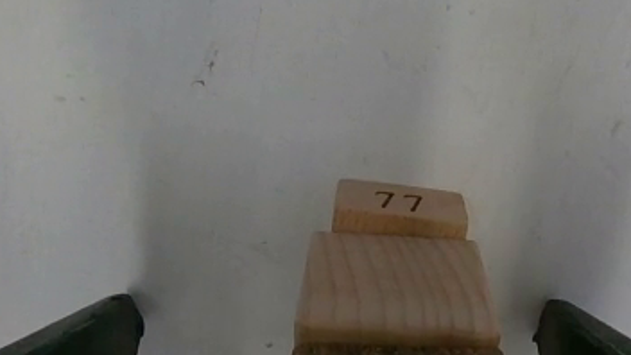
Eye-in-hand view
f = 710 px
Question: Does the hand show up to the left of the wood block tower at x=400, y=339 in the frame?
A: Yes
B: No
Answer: A

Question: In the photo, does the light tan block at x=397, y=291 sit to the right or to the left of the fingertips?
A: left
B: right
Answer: B

